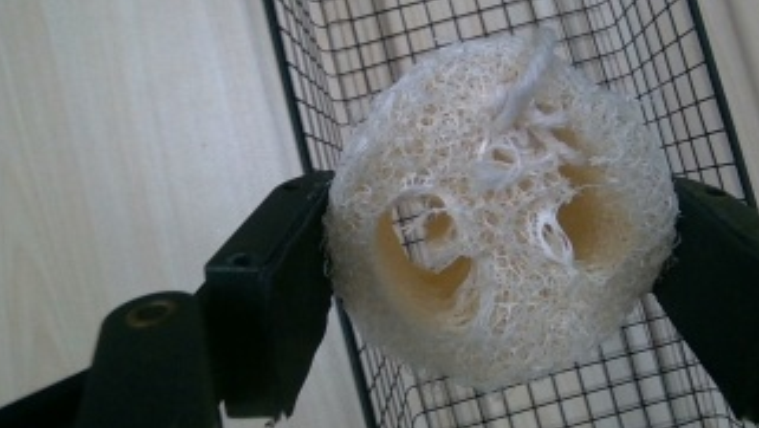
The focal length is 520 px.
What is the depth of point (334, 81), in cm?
25.9
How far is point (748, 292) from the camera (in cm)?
6.9
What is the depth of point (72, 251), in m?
0.26
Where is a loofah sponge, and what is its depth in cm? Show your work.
Position in the image: (502, 214)
Edge pixels: (385, 348), (598, 91)
Apparent span = √((598 - 385)² + (348 - 91)²) = 334 px
True span ≈ 5.0 cm
Depth = focal length × true span / apparent span = 520 × 5.0 / 334 = 7.8 cm
